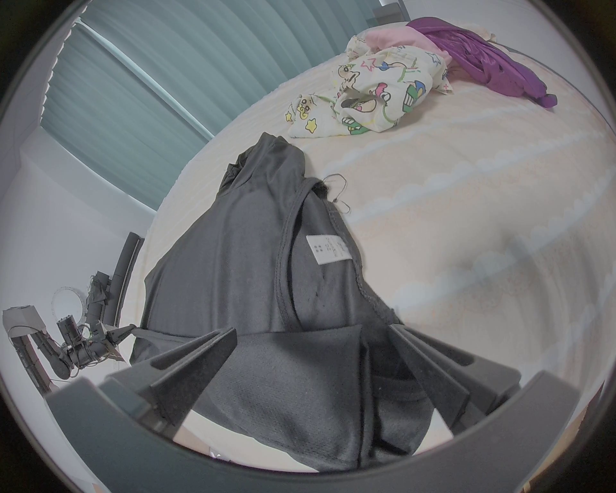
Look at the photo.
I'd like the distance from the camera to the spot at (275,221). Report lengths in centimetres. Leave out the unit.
18.0
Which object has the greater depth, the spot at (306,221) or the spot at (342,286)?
spot at (306,221)
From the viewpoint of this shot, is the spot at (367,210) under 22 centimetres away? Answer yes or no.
yes
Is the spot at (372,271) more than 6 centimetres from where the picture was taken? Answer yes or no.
yes
